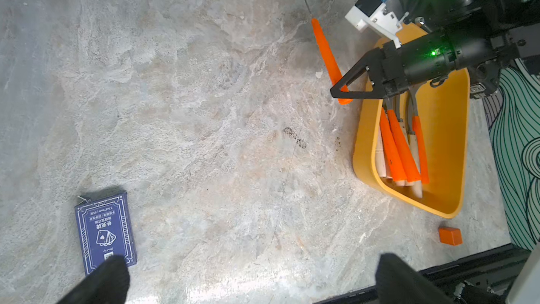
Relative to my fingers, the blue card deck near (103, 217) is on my left.
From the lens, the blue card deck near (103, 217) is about 338 millimetres away.
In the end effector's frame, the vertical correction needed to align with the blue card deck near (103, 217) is 174 millimetres down.
